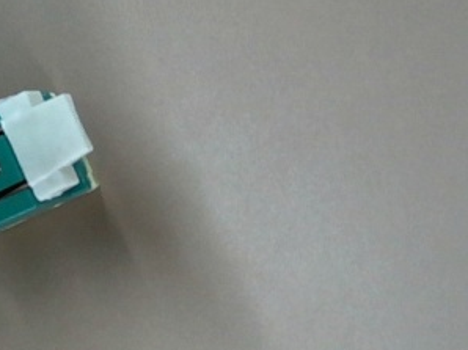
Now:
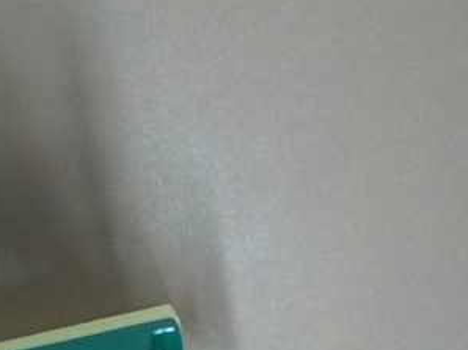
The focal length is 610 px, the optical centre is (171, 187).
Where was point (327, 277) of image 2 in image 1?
[176, 48]
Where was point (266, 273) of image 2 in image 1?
[127, 55]
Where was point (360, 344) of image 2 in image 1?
[216, 95]
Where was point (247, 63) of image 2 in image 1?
out of view
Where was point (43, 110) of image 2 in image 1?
out of view
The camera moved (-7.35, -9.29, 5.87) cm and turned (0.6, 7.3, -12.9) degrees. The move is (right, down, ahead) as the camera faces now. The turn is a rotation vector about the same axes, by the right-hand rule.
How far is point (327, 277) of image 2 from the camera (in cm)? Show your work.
Match in image 1: (176, 48)
Lens distortion: small
With the camera's turn undone = (176, 48) rotated by (-0.6, -7.3, 12.9) degrees = (129, 50)
Shift in y = 50 − 277 = -227 px
Pixels from centre = 50 − 187 = -137 px
Depth = (focal length × move down − pixels from centre × move ahead) / shift = (610 × (-9.29) − (-137) × 5.87) / (-227) = (-5666.9 − (-804.19)) / (-227) = -4862.71 / (-227) = 21.4 cm
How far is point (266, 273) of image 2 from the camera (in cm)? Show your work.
Match in image 1: (127, 55)
Lens distortion: small
With the camera's turn undone = (127, 55) rotated by (-0.6, -7.3, 12.9) degrees = (79, 44)
Shift in y = 44 − 273 = -229 px
Pixels from centre = 44 − 187 = -143 px
Depth = (focal length × move down − pixels from centre × move ahead) / shift = (610 × (-9.29) − (-143) × 5.87) / (-229) = (-5666.9 − (-839.41)) / (-229) = -4827.49 / (-229) = 21.1 cm
